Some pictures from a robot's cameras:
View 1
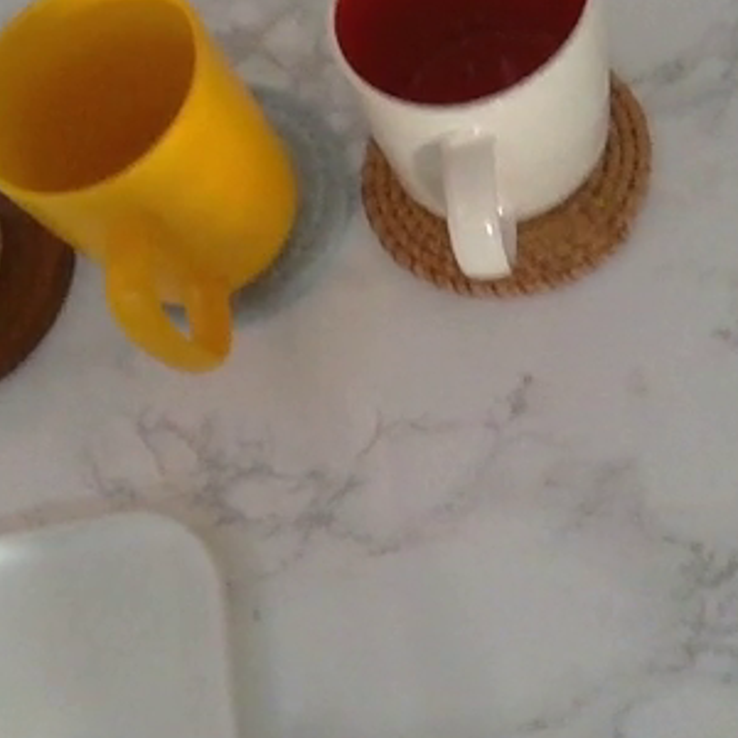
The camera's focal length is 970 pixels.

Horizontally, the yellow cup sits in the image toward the left.
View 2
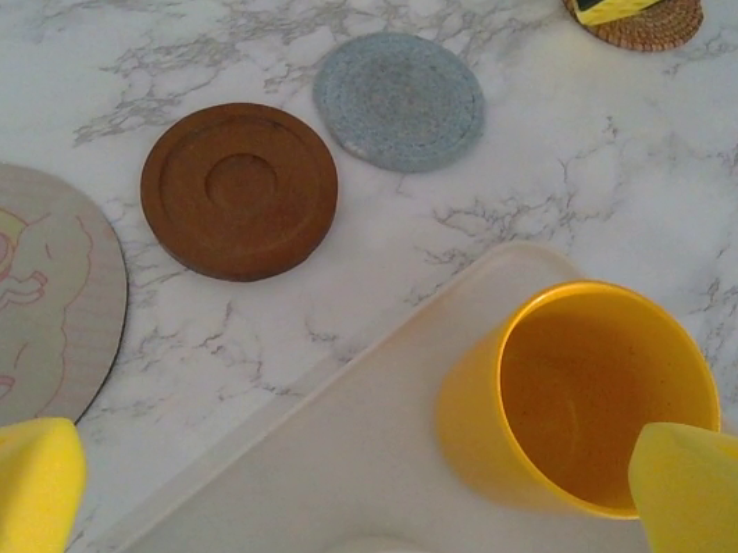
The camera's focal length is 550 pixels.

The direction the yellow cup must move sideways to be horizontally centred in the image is left.
